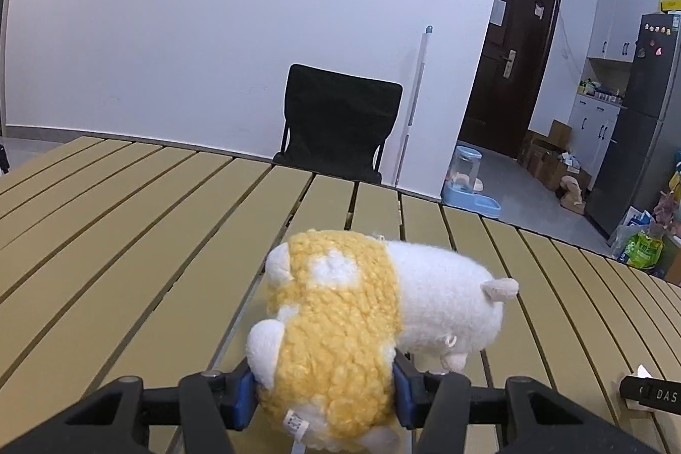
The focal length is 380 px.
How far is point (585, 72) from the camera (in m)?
2.955
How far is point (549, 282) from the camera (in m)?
0.384
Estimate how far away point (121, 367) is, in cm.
19.6
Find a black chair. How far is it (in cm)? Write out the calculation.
Pixel: (337, 130)
Endpoints: (284, 114), (389, 135)
Apparent size = sqrt((389 - 284)**2 + (135 - 114)**2) = 107 px
True size ~ 34.5 cm
Depth = focal length * true size / apparent size = 380 * 34.5 / 107 = 122.5 cm
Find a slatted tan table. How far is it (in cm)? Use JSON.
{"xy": [76, 240], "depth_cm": 28.9}
